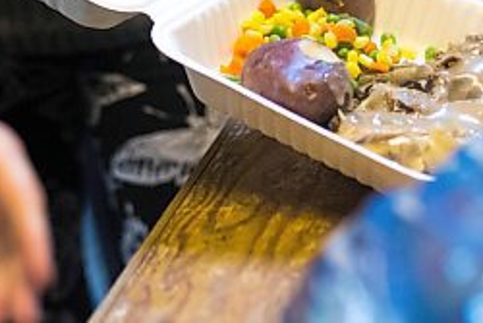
the roasted potato at column 300, row 78 maximum length: 60mm
range to the roasted potato at column 300, row 78: 1186mm
